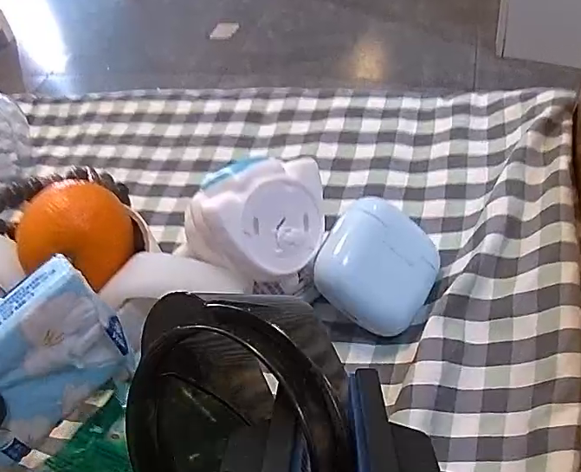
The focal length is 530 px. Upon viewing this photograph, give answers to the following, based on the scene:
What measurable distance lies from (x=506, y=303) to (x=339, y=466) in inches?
4.81

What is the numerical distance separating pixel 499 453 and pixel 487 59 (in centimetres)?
118.9

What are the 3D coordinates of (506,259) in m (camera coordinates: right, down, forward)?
(0.087, 0.009, 0.203)

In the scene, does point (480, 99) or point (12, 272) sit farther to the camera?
point (480, 99)

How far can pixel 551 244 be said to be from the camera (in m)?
0.194

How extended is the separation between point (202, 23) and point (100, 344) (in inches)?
57.56

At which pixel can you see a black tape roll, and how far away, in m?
[233, 401], 0.118 m

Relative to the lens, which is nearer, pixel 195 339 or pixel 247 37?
pixel 195 339

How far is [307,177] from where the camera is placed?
20.4 centimetres

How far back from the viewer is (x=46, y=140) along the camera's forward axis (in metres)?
0.339

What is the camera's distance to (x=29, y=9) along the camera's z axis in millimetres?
1859

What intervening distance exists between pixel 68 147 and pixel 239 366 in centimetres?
26.5

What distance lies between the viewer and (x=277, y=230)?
7.75 inches

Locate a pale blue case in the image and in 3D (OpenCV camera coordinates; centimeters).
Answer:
[377,267], at (3.4, 1.2, 20.5)

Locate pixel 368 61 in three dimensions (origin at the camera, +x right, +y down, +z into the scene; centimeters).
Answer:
(18.2, -41.8, 121.6)

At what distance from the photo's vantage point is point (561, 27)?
1045mm

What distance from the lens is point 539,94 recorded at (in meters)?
0.251

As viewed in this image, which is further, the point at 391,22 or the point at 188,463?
the point at 391,22

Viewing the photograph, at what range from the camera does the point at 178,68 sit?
4.353ft

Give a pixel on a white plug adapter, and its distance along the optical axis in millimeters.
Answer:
[259, 228], 193 millimeters
